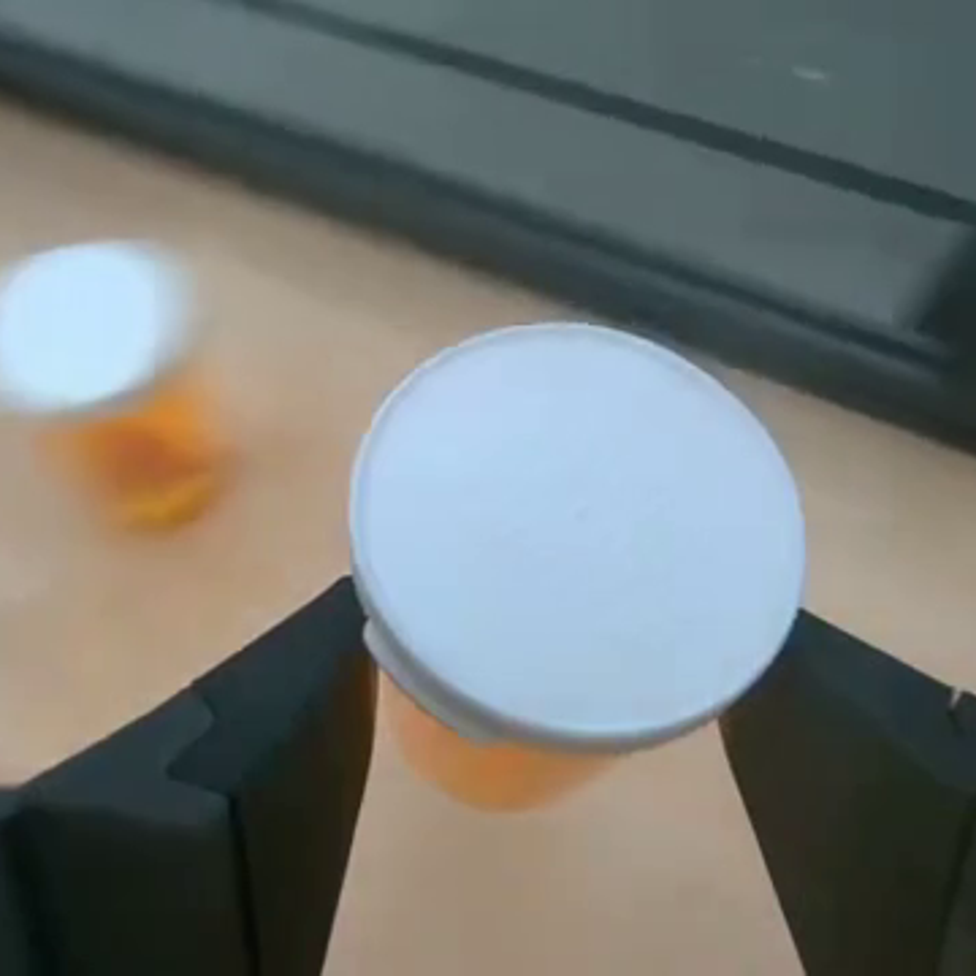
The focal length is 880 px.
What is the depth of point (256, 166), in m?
0.302
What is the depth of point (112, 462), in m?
0.215
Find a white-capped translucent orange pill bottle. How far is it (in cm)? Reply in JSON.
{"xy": [581, 554], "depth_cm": 8.4}
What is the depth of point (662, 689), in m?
0.080
